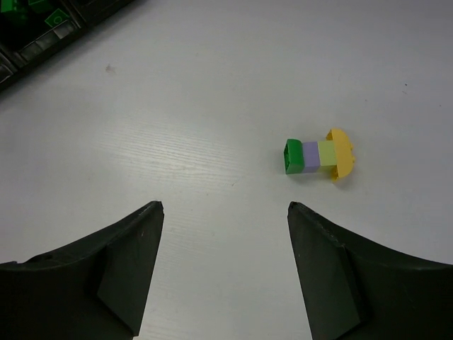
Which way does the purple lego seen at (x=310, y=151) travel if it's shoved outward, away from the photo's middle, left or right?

Right.

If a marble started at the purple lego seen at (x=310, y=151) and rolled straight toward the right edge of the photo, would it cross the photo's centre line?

No.

